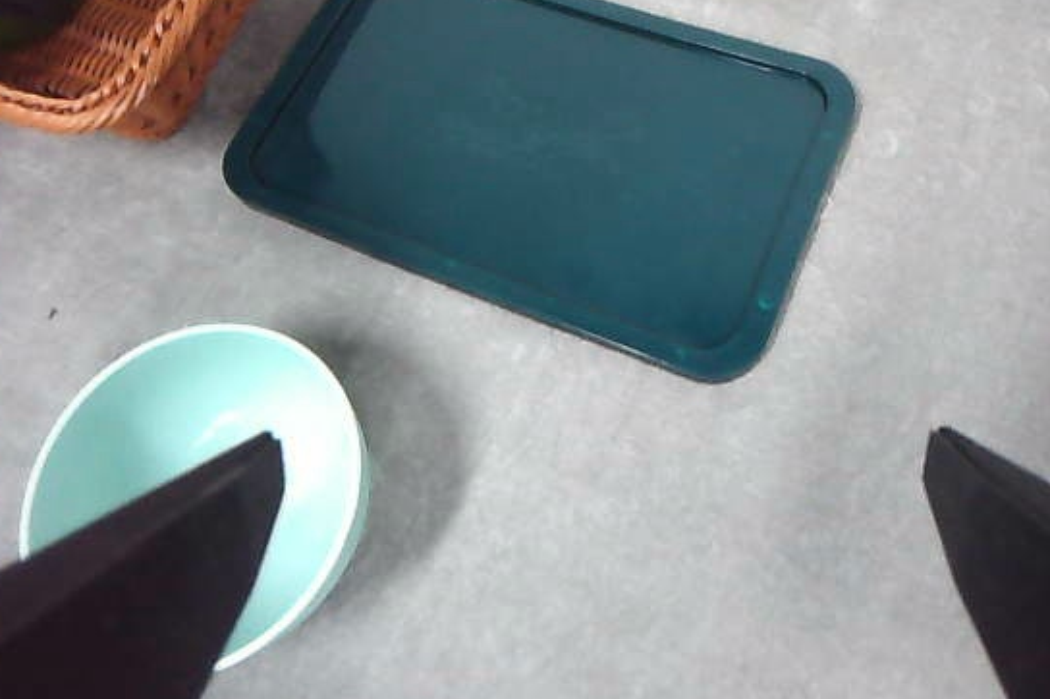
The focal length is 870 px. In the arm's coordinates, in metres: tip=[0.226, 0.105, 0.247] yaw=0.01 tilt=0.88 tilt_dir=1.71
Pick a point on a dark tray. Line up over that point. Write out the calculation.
Dark tray: pixel (549, 155)
Spot straight below the gripper: (695, 626)
Gap right in the image ≈ -0.058 m
Gap up in the image ≈ 0.202 m
Image right, in the arm's axes = (cos(yaw), sin(yaw)) = (cos(0.01), sin(0.01)) = (1.000, 0.010)
Image up, in the arm's axes = (-sin(yaw), cos(yaw)) = (-0.010, 1.000)
Move = gap right · image right + gap up · image up = -0.058 · (1.000, 0.010) + 0.202 · (-0.010, 1.000) = (-0.060, 0.201) m
Goal = tip + move = (0.226, 0.105) + (-0.060, 0.201) = (0.166, 0.306) m
Distance to move = √((-0.060)² + 0.201²) = 0.210 m
Lined up to begin with (within 0.02 m)? 0.210 ≥ 0.02, so no
